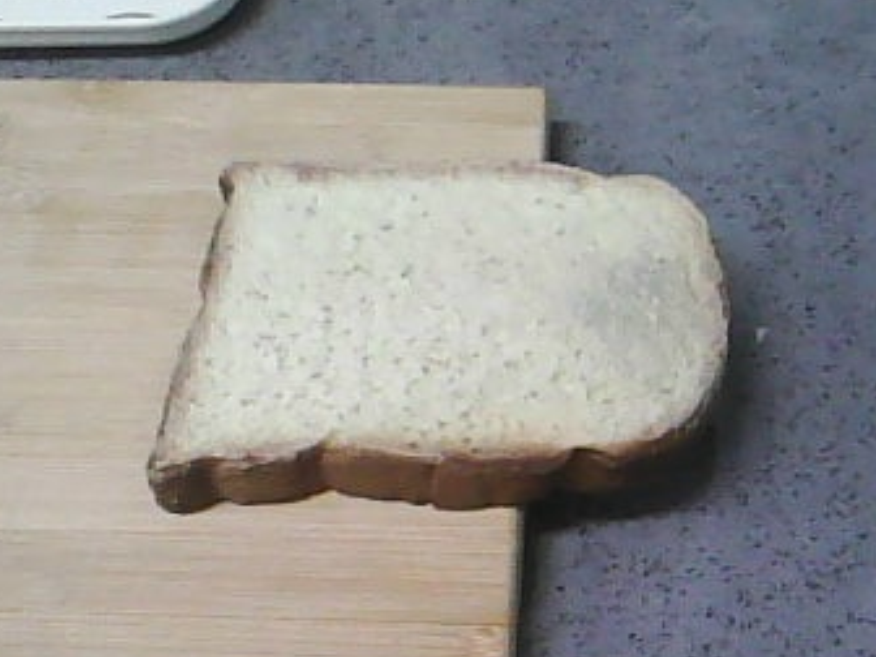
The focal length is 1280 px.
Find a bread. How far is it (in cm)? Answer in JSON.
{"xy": [499, 332], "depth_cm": 32.3}
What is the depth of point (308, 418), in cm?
30.8
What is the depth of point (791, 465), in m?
0.34
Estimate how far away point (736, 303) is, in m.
0.37
